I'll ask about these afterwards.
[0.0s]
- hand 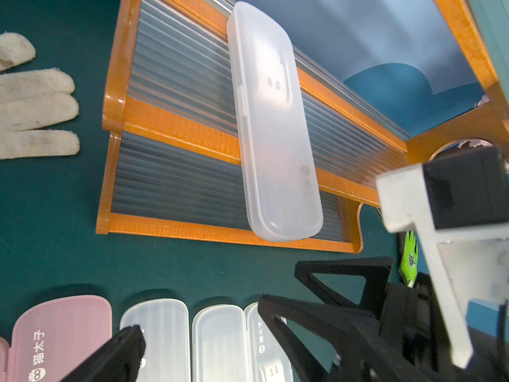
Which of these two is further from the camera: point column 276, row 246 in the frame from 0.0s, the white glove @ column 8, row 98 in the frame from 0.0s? point column 276, row 246 in the frame from 0.0s
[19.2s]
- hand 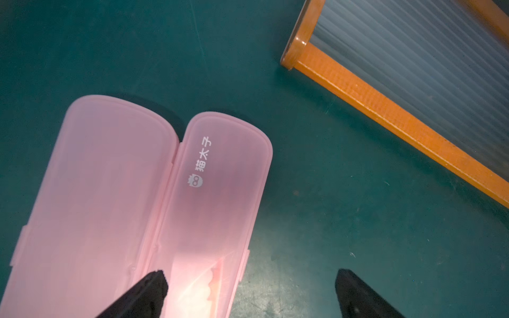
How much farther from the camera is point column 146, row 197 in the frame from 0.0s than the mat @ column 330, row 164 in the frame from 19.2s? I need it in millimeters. 83 mm
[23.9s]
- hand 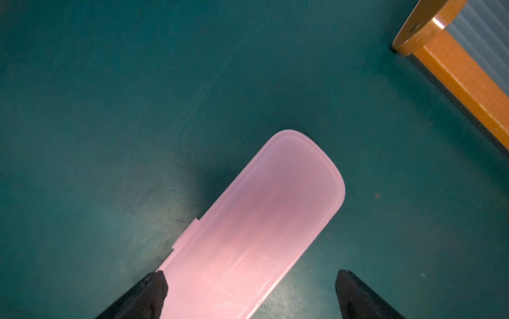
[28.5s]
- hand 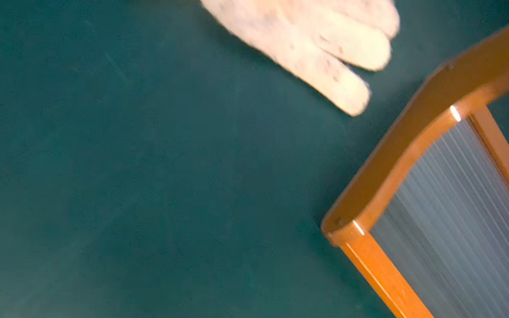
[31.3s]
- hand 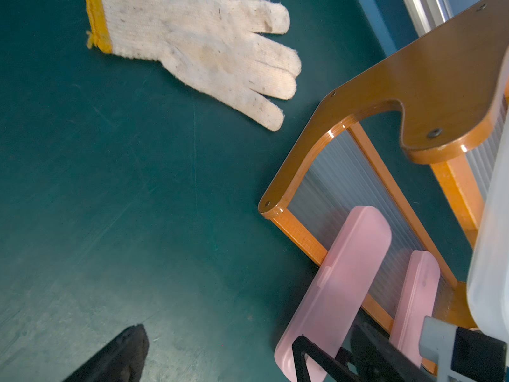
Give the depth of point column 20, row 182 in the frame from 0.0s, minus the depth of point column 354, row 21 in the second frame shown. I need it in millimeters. 36 mm
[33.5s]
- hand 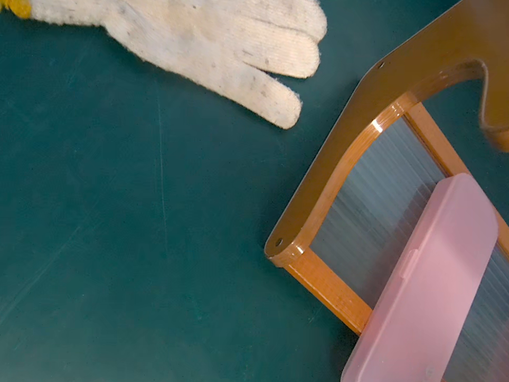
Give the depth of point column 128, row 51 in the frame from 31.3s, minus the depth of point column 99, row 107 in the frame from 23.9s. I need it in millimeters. 54 mm
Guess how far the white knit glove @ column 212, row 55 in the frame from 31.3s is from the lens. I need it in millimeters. approximately 213 mm
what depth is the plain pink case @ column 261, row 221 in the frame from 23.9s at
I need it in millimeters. approximately 141 mm
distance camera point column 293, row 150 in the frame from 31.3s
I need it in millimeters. approximately 255 mm
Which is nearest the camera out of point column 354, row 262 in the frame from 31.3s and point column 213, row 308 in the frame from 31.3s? point column 213, row 308 in the frame from 31.3s
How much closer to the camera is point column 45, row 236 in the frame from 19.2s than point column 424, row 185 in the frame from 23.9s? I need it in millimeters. 29 mm
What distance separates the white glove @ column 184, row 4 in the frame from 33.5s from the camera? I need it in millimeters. approximately 240 mm
